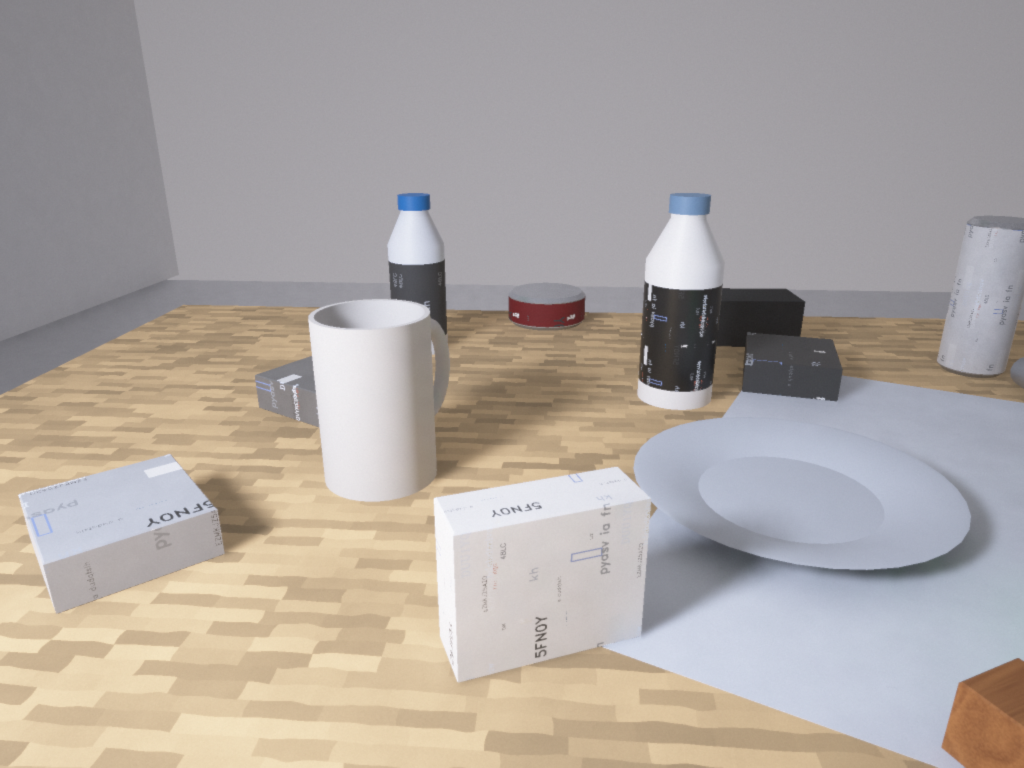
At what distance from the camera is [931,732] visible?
10.68 inches

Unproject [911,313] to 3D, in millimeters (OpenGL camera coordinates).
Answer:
(2384, 421, -4314)

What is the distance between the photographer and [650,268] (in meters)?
0.55

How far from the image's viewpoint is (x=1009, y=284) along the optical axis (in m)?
0.60

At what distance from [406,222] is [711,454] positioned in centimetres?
35.2

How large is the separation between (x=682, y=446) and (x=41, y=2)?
4.93m

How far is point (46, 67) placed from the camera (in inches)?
159.19

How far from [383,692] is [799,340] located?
49.5cm

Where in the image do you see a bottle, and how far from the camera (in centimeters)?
[418, 258], 66.2 centimeters

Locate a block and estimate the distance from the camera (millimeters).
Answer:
[758,314], 707 millimeters

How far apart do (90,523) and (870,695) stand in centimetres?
36.3

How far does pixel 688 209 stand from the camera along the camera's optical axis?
20.79 inches

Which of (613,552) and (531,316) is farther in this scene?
(531,316)

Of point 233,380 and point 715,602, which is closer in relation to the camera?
point 715,602

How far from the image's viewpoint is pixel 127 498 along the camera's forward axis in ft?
1.25

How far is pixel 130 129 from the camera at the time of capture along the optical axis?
477.0 centimetres

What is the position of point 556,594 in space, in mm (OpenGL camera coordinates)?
(18, -86, -296)

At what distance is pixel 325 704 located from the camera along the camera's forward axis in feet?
0.94

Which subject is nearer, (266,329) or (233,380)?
(233,380)
